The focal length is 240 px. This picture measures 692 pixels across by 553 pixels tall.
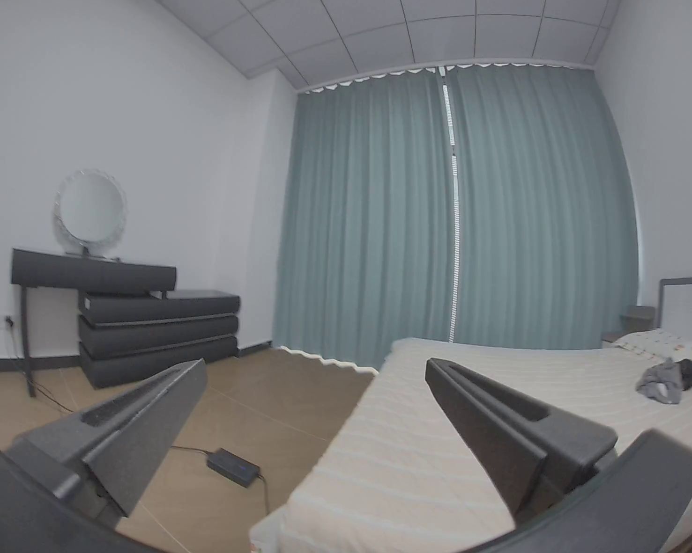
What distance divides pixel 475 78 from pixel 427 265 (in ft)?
6.07

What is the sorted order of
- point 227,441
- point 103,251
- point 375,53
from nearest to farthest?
point 227,441 → point 103,251 → point 375,53

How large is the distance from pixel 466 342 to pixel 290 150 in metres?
2.52

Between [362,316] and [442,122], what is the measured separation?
6.112 ft

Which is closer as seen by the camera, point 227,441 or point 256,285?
point 227,441

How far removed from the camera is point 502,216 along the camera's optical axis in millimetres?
1704

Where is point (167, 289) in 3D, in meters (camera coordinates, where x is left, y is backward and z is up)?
(1.212, -1.394, -0.118)

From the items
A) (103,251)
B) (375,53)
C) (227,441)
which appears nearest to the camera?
(227,441)

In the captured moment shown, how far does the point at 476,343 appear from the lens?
176.9 centimetres

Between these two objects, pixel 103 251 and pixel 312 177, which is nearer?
pixel 103 251

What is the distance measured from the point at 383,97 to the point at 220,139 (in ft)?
5.52

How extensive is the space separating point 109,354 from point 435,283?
2.27m

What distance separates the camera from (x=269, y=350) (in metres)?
2.36

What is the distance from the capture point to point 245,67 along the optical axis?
1.86 meters

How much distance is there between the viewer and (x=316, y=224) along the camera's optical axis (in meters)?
2.29

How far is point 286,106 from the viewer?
2.23 meters

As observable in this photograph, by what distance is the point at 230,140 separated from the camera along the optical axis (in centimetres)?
203.1

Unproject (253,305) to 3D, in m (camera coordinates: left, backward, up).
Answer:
(0.853, -2.163, -0.287)

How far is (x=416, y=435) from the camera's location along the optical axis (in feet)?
1.86

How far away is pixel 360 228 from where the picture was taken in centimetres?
214.1

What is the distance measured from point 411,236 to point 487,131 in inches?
45.56

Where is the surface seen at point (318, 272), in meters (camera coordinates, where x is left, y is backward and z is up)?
(0.255, -2.281, 0.035)
